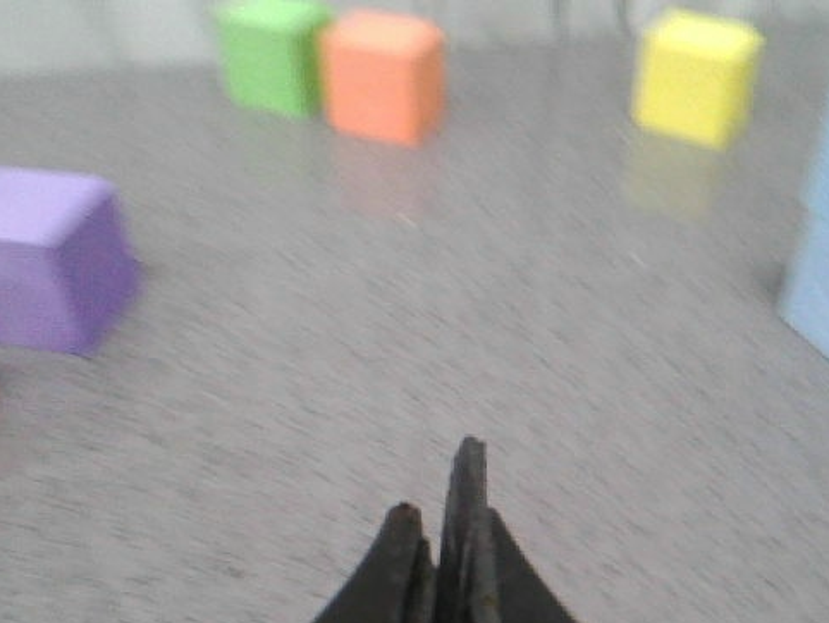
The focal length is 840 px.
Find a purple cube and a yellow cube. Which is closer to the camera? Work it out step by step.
Purple cube: pixel (28, 248), depth ≈ 36.3 cm
Yellow cube: pixel (697, 73), depth ≈ 57.2 cm
Comparison: 36.3 < 57.2
Answer: purple cube
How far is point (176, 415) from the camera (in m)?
0.371
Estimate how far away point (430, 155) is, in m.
0.575
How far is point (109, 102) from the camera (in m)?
0.627
